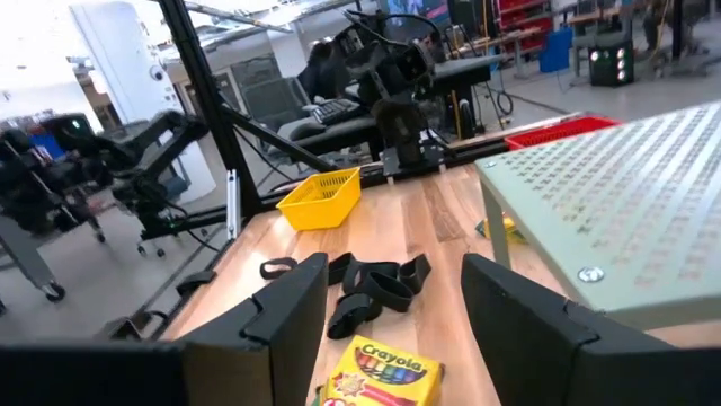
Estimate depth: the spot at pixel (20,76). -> 348.4 centimeters
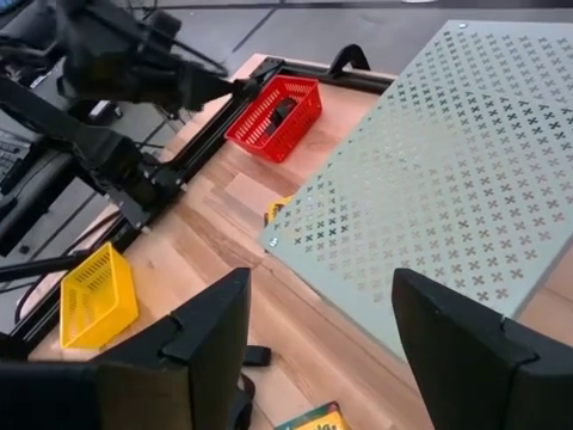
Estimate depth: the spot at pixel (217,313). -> 7.5 centimeters
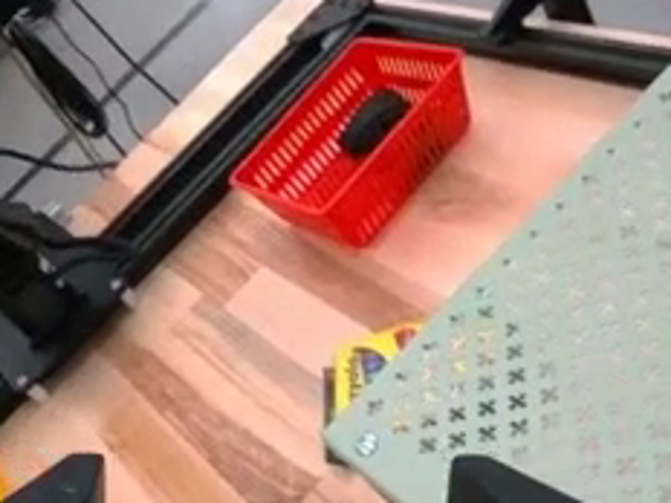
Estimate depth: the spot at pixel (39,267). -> 73.4 centimeters
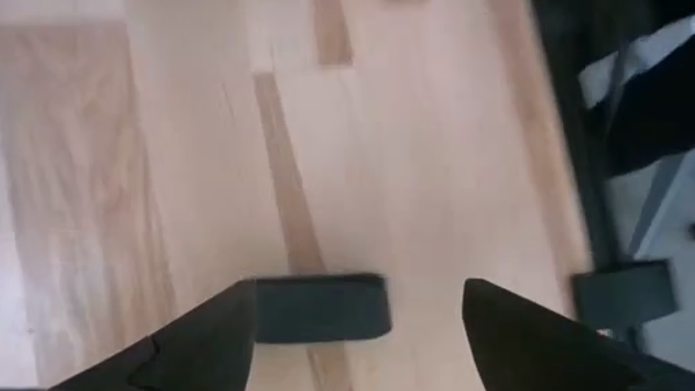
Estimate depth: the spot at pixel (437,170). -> 19.2 centimeters
